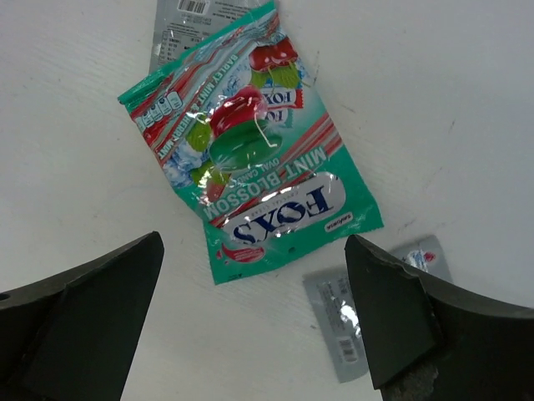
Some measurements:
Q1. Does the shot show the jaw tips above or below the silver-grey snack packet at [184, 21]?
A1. below

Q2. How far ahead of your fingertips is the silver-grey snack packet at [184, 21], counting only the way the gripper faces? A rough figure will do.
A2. 174 mm

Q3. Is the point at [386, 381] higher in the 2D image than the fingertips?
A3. no

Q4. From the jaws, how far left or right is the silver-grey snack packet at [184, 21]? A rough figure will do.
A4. left: 56 mm

